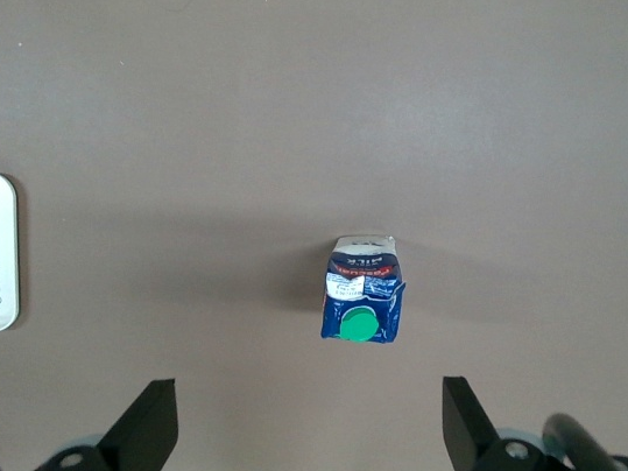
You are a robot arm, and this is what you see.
From where the picture was taken, the milk at (x=364, y=289) is about 15.7 inches away.
From where the picture was taken, the point at (x=32, y=308) is about 25.8 inches away.
From where the picture was taken, the point at (x=105, y=406) is about 26.4 inches away.
From where the picture was taken, the point at (x=237, y=20) is about 22.3 inches away.
From where the picture was taken, the point at (x=251, y=407) is about 25.5 inches away.
From where the picture was taken, the point at (x=96, y=27) is about 23.0 inches away.
